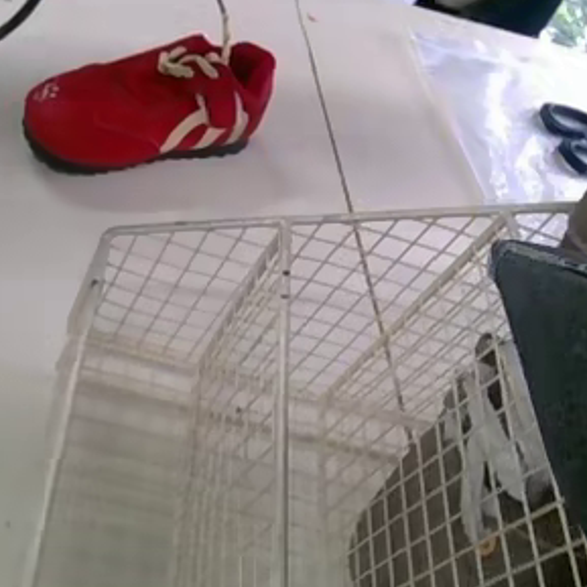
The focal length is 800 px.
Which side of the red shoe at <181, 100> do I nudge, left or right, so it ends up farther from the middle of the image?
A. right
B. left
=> A
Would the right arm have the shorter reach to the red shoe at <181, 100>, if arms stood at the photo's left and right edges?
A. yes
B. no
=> B
